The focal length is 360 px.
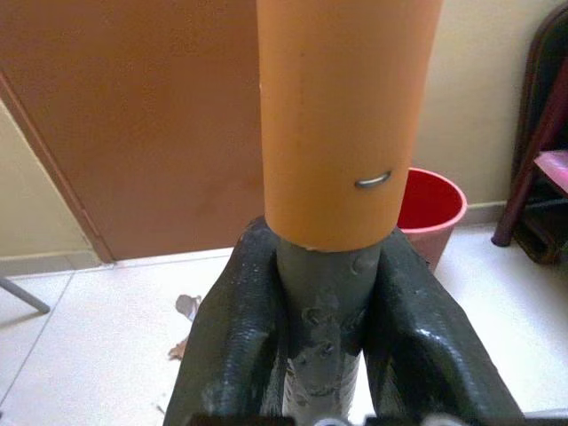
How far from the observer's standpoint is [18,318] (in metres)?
1.066

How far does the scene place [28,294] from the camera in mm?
1031

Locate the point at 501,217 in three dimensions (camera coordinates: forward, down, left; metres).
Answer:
(1.073, 0.017, -0.637)

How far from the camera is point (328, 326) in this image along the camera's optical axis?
0.071 metres

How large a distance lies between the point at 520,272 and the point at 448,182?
370 millimetres

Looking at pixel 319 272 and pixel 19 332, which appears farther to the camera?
pixel 19 332

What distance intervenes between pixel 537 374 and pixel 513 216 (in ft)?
1.416

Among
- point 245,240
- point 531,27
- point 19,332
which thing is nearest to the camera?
point 245,240

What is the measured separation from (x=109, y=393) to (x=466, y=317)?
1.012m

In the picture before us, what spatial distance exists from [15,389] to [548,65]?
1.504 metres

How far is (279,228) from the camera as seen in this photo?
62mm

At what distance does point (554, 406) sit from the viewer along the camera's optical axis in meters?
0.750

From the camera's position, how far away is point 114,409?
0.829m

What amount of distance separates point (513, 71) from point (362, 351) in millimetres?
1041

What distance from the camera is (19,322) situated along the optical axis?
1.054m

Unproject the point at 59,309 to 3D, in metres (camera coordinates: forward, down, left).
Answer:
(1.077, 0.293, 0.691)

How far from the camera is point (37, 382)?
905 millimetres

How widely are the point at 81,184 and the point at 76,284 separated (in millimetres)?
347

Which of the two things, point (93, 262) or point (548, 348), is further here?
point (93, 262)

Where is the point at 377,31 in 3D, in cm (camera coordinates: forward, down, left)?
(5.0, -2.5, -1.2)

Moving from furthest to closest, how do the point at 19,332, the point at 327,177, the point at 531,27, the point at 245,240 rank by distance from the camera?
1. the point at 19,332
2. the point at 531,27
3. the point at 245,240
4. the point at 327,177

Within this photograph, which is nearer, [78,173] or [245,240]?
[245,240]

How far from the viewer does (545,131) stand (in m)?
0.865
